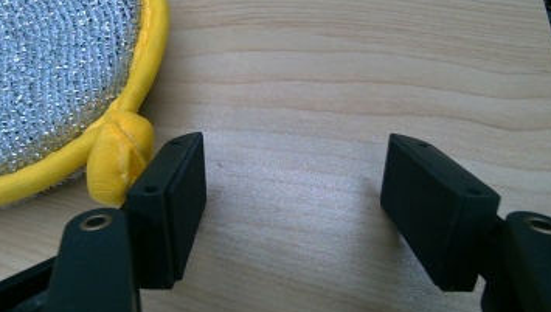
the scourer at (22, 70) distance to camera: 9.6 cm.
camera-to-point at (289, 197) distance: 11.2 cm.
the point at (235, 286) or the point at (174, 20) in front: The point at (235, 286).
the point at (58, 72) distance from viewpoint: 9.6 cm.
